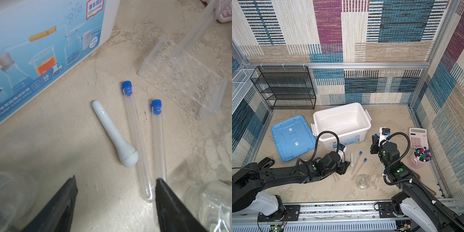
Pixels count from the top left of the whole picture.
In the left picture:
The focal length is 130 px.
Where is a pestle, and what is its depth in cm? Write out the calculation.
Location: (113, 132)
Edge pixels: (102, 104), (133, 165)
Apparent size = sqrt((133 - 102)**2 + (165 - 104)**2) = 68 px
Actual size ~ 8.9 cm
Distance from the camera = focal length * actual size / apparent size = 130 * 8.9 / 68 = 17.0 cm
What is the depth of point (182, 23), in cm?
31.1
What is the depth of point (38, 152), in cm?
16.2
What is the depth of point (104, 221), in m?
0.152
